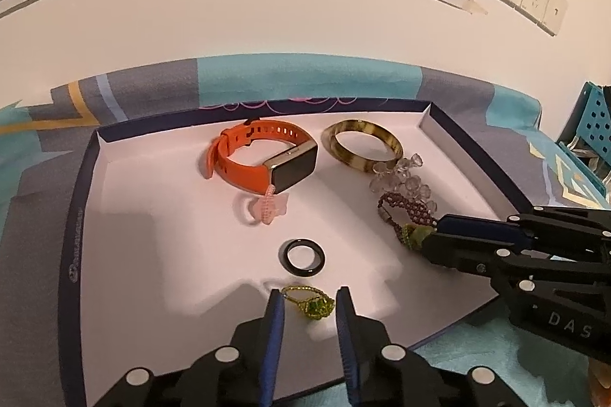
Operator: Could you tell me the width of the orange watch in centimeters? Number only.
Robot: 7.0
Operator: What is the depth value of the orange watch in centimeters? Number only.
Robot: 17.8
